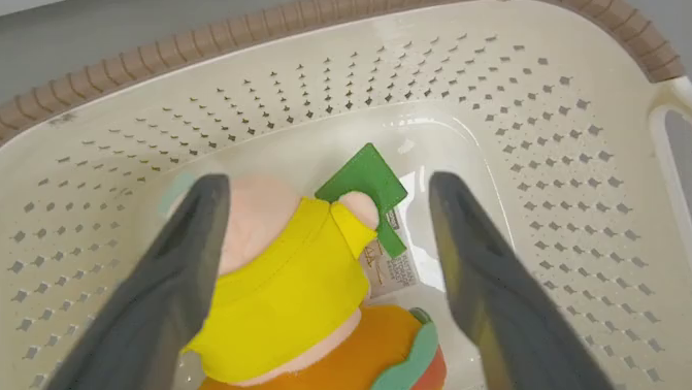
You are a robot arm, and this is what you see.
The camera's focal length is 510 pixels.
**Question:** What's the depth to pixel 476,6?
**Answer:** In this image, the depth of pixel 476,6 is roughly 19.8 centimetres.

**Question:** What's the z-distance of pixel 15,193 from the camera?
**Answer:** The camera is separated from pixel 15,193 by 21.1 centimetres.

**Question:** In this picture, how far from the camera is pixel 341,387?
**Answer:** Pixel 341,387 lies at roughly 23.5 centimetres from the camera.

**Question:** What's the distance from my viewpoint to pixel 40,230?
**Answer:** The estimated depth of pixel 40,230 from the camera is 23.5 centimetres.

